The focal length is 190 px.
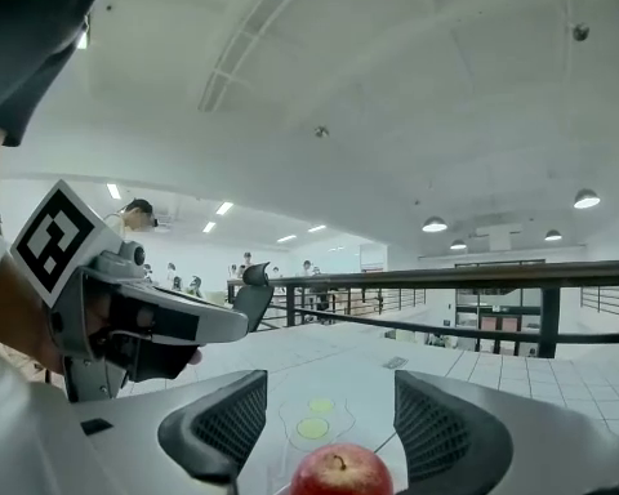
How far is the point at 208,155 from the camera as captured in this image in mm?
2402

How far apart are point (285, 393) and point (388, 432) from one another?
20.1 cm

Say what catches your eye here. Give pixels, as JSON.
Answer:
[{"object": "red apple", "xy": [342, 491]}]

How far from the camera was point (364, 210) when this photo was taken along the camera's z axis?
13.417 feet

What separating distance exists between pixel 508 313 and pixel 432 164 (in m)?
5.739

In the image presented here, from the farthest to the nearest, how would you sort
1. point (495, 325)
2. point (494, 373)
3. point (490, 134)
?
point (495, 325) → point (490, 134) → point (494, 373)

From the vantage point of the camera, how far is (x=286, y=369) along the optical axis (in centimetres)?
41.9

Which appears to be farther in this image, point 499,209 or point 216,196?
point 499,209

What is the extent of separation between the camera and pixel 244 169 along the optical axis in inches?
106.09

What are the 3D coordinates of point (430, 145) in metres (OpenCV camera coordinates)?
(2.001, -1.829, 2.835)

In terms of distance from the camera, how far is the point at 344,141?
3.125 m

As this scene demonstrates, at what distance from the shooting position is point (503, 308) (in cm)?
446.0

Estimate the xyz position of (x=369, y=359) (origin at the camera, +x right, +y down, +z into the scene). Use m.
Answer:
(0.160, 0.302, 0.457)

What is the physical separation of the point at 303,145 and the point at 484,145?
307.8 cm

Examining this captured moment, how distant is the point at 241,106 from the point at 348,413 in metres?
3.309

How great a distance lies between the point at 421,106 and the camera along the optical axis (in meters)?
2.238

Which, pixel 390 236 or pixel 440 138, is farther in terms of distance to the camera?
pixel 390 236

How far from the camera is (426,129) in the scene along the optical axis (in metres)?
2.579
